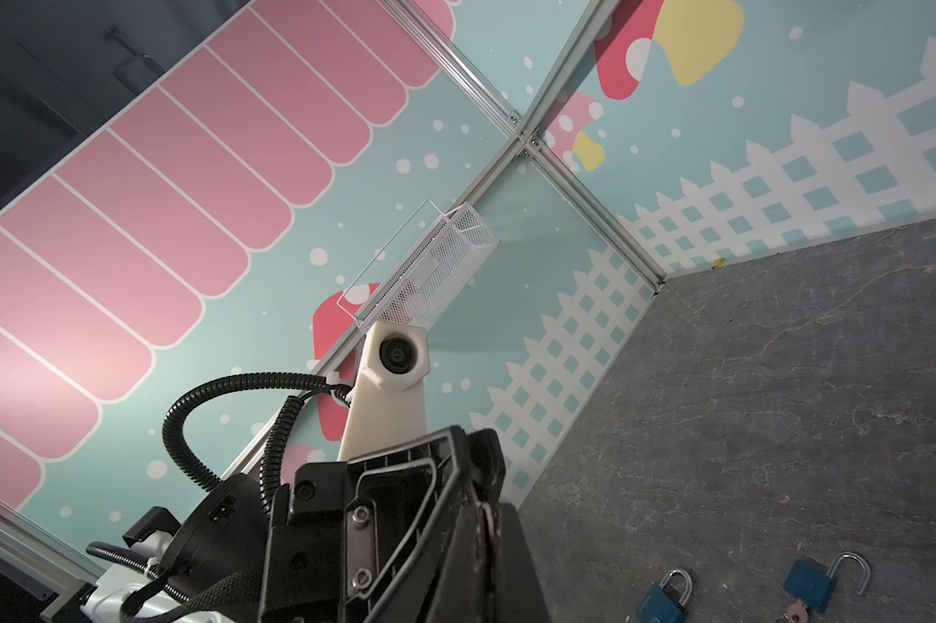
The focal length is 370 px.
1. tell me up or down in the wrist image to point at the open padlock @ 812,587
1: down
2: up
1: down
2. Need the left-right offset of the open padlock @ 812,587 wrt the fingertips.
1: left 0.242 meters
2: right 0.242 meters
2: right 0.242 meters
3. Approach-axis distance from fingertips to the closed padlock @ 663,607, please.
1: 0.136 meters
2: 0.256 meters
1: 0.136 meters
4. sideways + vertical offset from gripper axis to the closed padlock @ 663,607
1: left 0.165 meters; down 0.296 meters
2: left 0.165 meters; up 0.296 meters
3: right 0.165 meters; down 0.296 meters
4: right 0.165 meters; up 0.296 meters
3: right 0.165 meters; down 0.296 meters
